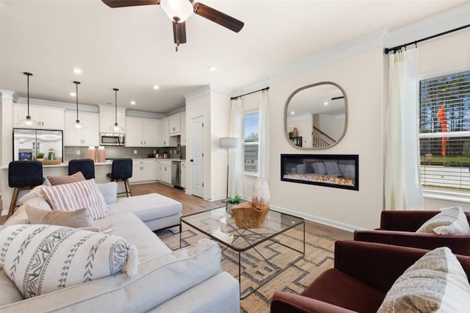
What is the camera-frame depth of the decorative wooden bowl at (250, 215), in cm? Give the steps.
Edges: (231, 211), (269, 211)
Real size parallel to the image plane ≈ 36.4 cm
Size in the image = 269 - 231 = 38 px
Focal length ≈ 200 px
Distance from the camera = focal length · real size / size in the image = 200 · 36.4 / 38 = 191.6 cm
